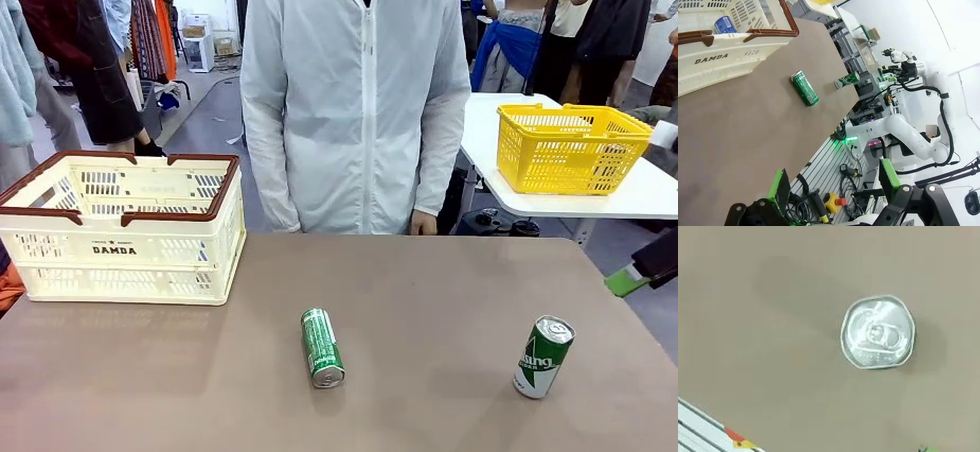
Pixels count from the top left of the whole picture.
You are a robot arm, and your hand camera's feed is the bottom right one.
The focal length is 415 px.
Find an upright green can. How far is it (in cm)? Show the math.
Location: (878, 330)
Opposite edges: (840, 332), (915, 332)
Size in the image = 915 − 840 = 75 px
Physical size ≈ 4.9 cm
Distance = focal length × physical size ÷ size in the image = 415 × 4.9 ÷ 75 = 27.1 cm
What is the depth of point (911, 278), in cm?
37.9
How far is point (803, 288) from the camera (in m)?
0.41
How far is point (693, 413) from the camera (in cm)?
58.0
